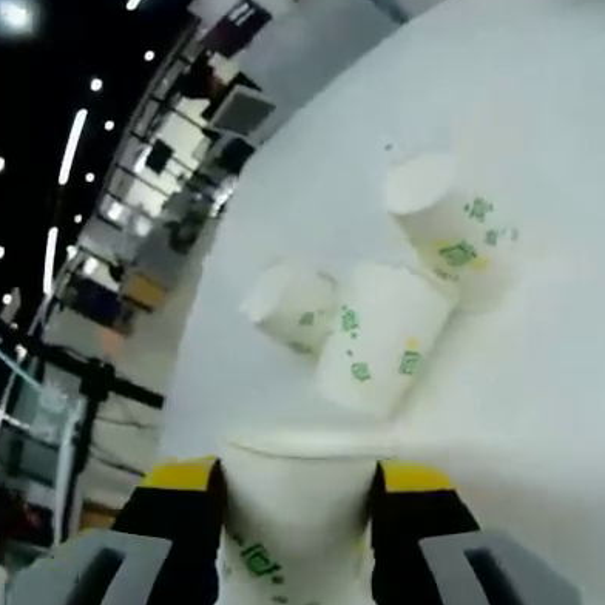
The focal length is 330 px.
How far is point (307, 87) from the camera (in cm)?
81.6
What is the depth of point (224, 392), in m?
0.391
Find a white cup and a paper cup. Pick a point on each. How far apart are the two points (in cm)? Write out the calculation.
White cup: at (463, 235), depth ≈ 14.1 cm
Paper cup: at (391, 318), depth ≈ 16.1 cm
Difference across the image ≈ 5.3 cm
Depth difference = 16.1 − 14.1 = 2.0 cm
Total distance = √(difference across the image² + depth difference²) = √(5.3² + 2.0²) = 5.7 cm
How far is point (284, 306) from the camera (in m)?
0.204
